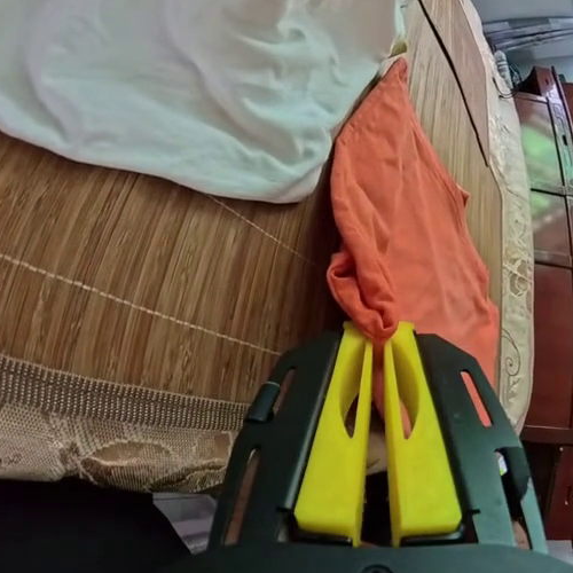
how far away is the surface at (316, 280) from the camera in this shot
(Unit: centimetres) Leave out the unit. 23.2
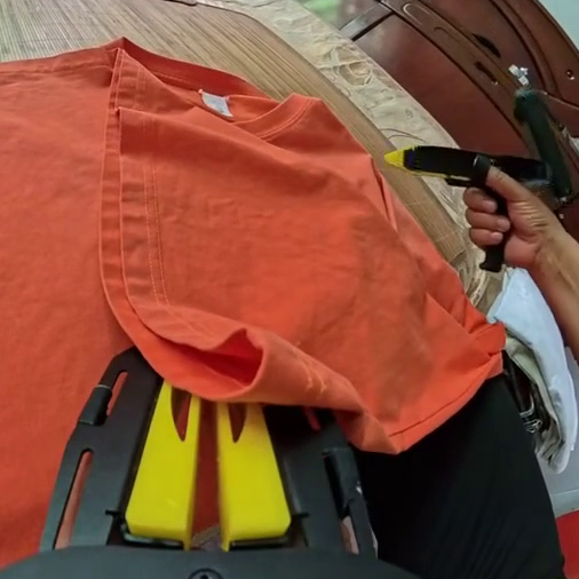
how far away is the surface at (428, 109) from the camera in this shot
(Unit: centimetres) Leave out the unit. 73.1
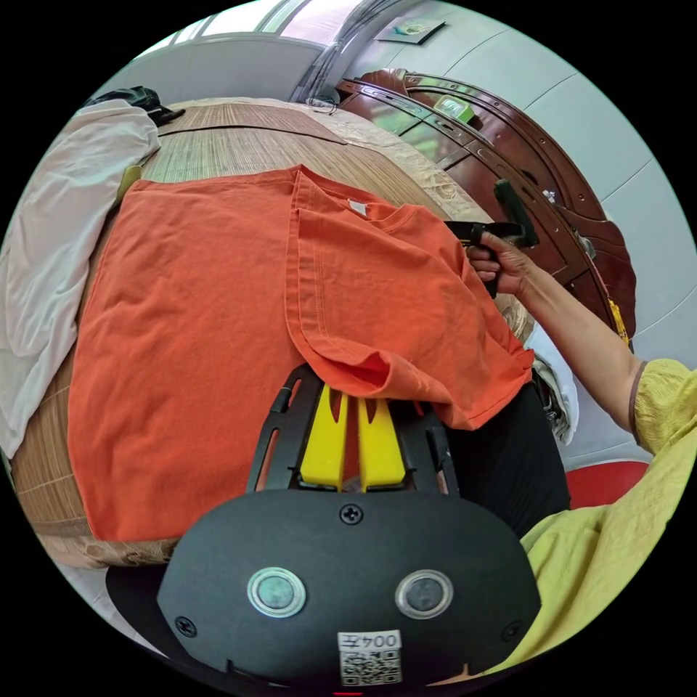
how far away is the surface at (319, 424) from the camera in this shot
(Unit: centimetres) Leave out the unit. 8.1
